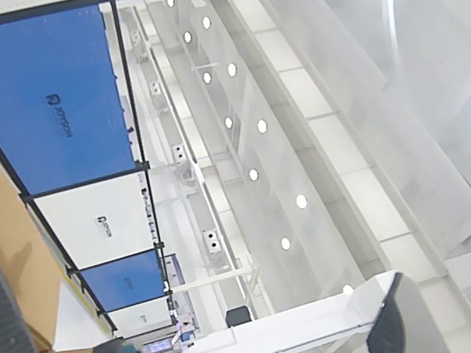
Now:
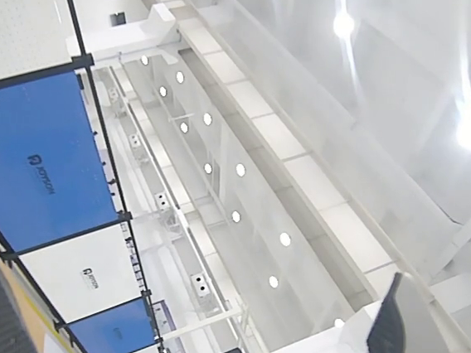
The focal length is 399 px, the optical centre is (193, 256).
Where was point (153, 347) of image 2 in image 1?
[162, 299]
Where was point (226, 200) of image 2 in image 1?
[245, 156]
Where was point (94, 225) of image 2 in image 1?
[111, 173]
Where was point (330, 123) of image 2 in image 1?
[362, 83]
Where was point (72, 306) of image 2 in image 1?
[85, 253]
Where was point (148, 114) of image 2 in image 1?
[171, 61]
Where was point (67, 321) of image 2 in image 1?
[79, 267]
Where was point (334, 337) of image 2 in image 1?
[341, 303]
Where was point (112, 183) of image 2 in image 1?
[131, 131]
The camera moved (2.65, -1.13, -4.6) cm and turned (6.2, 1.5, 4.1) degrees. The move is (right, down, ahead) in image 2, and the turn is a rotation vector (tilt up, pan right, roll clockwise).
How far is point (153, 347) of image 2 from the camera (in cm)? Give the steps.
In image 1: (162, 299)
Lens distortion: small
With the camera's turn undone = (162, 299) rotated by (-6.2, -1.5, -4.1) degrees = (156, 346)
Shift in x = 156 - 153 = 3 px, too small to triangulate
Depth ≈ 550.2 cm
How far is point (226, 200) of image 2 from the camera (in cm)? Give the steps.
In image 1: (245, 156)
Lens distortion: small
With the camera's turn undone = (245, 156) rotated by (-6.2, -1.5, -4.1) degrees = (228, 198)
Shift in x = 228 - 226 = 2 px, too small to triangulate
Depth ≈ 796.2 cm
